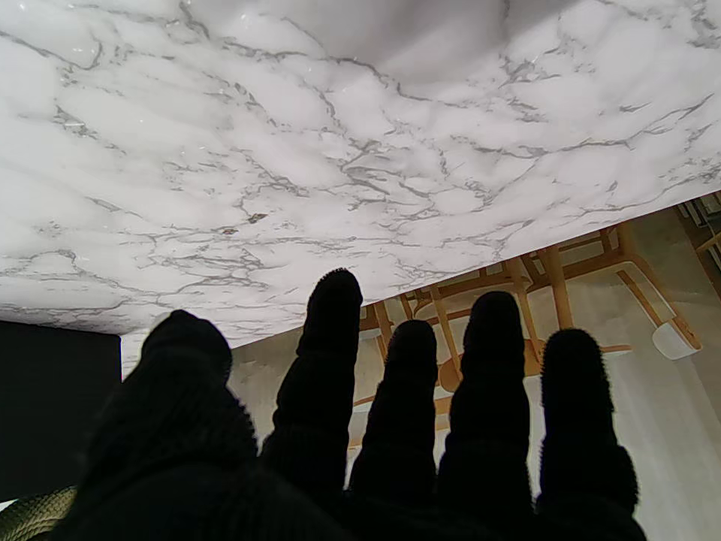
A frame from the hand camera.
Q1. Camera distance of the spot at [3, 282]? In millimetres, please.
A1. 293 millimetres

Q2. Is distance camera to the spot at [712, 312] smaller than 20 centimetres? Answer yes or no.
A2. no

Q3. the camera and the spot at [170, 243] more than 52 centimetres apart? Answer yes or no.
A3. no

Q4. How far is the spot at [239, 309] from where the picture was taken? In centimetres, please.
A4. 45.2 centimetres

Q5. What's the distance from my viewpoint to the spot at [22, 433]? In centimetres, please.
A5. 36.2 centimetres

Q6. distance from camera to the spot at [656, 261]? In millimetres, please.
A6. 574 millimetres

